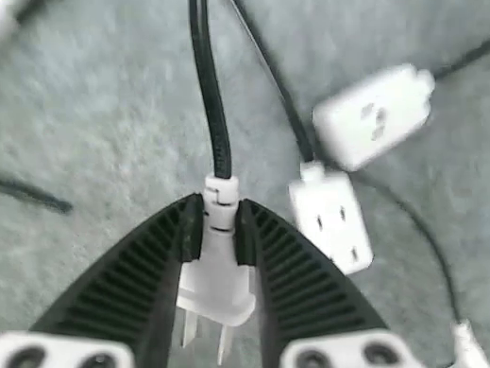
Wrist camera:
the white plug at 364,121 measured length (inches)	2.3
the white plug at 364,121 measured width (inches)	1.3
sensor-to-white plug at 364,121 distance (inches)	7.8
